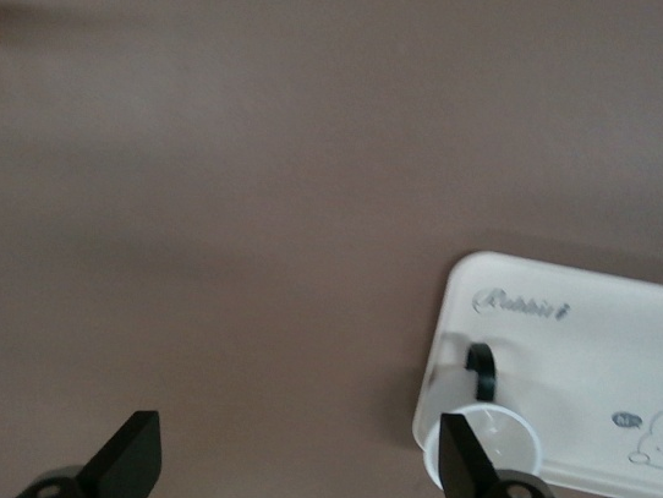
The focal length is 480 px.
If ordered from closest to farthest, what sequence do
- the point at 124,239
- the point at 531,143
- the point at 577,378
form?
1. the point at 531,143
2. the point at 577,378
3. the point at 124,239

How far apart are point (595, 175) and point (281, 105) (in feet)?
0.942

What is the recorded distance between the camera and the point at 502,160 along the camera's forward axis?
0.426m

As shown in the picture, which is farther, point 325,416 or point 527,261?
point 325,416

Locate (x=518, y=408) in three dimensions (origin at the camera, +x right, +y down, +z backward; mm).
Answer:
(186, 159, -468)

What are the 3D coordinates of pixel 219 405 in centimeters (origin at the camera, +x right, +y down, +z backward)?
(-12.2, 17.0, -51.1)

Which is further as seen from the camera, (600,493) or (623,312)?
(600,493)

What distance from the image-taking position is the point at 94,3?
441 millimetres

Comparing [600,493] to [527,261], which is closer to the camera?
[527,261]

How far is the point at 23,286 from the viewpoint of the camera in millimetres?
511

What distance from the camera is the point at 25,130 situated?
1.556ft

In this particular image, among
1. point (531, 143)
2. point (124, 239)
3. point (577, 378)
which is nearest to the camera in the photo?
point (531, 143)

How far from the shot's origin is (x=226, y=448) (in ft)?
1.709

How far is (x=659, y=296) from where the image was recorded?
0.430 metres

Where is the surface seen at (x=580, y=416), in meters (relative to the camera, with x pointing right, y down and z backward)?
(0.246, 0.166, -0.463)

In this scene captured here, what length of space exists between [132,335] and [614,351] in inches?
19.16

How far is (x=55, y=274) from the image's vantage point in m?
0.503

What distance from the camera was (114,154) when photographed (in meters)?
0.468

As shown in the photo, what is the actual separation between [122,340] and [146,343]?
27 mm

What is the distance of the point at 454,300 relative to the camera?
1.489ft

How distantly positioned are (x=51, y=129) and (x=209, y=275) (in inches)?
8.42

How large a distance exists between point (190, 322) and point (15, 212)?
218mm

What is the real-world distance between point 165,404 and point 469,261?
1.178 feet
